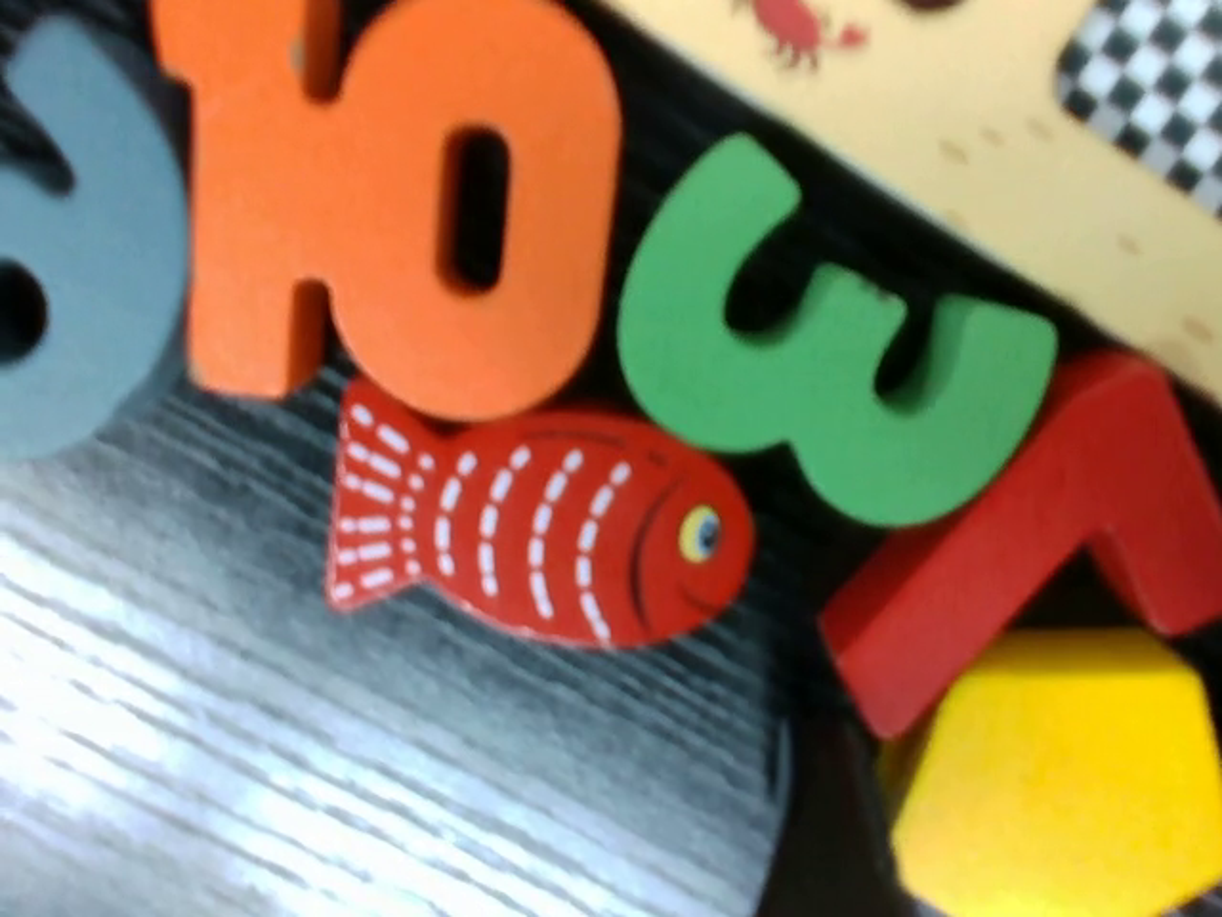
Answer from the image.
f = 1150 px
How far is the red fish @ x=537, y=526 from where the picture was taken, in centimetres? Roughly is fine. 11
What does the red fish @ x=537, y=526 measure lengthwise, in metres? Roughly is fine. 0.04
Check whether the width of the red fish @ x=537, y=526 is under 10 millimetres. no
